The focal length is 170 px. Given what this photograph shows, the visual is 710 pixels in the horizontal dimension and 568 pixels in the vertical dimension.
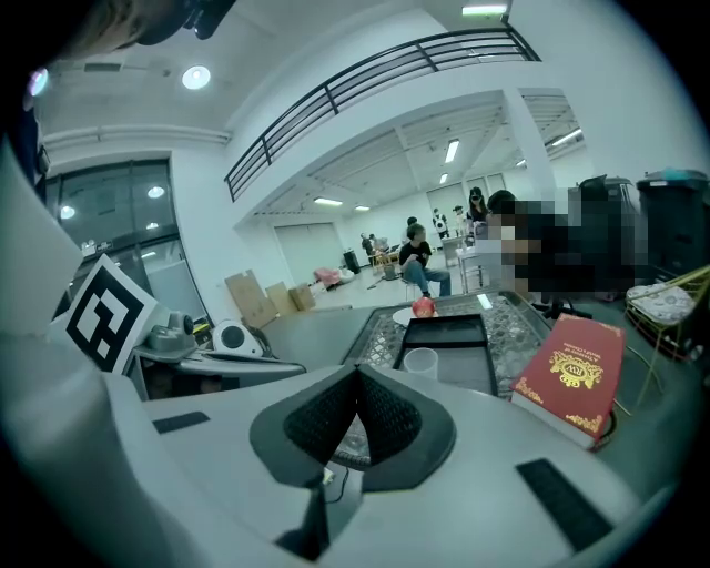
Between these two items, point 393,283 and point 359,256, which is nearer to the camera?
point 393,283

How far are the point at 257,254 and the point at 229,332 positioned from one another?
3.132 meters

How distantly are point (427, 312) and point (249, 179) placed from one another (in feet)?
13.255

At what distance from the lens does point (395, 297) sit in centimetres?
312.9

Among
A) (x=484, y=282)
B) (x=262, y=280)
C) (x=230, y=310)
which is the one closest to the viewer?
(x=484, y=282)

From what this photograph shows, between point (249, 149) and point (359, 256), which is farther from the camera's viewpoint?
point (359, 256)

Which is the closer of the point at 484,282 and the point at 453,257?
the point at 484,282

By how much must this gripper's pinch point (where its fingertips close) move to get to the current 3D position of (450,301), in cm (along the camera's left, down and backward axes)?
(-40.0, 2.1, -53.3)

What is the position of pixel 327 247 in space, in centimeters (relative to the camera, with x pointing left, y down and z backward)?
(101.1, -126.4, -586.1)

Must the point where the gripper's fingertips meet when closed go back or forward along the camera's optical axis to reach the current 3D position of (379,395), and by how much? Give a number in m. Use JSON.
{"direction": "back", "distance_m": 0.027}

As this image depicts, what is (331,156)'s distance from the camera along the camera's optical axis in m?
2.143

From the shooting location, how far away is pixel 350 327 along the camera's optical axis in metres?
2.358

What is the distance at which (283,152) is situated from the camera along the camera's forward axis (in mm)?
2328

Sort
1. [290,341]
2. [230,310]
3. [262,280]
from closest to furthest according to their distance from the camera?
[290,341], [230,310], [262,280]

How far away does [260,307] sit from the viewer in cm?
333.7

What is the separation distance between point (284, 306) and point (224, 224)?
2.375 metres

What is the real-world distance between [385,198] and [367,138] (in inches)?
145.61

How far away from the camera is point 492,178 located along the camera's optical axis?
3.741 m

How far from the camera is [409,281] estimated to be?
7.407 feet

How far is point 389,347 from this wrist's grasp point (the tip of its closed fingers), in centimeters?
44.7

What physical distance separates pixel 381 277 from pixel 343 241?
2.361 meters

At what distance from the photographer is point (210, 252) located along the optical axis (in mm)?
2745

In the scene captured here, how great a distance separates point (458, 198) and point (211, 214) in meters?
6.740

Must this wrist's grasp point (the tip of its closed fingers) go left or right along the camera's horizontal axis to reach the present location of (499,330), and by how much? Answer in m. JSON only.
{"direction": "right", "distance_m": 0.417}

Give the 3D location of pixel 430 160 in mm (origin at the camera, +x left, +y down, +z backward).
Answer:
(-1768, -2911, -3248)

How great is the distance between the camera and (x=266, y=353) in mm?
1198

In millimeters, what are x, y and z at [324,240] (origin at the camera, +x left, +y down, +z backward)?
(1123, -1533, -5789)
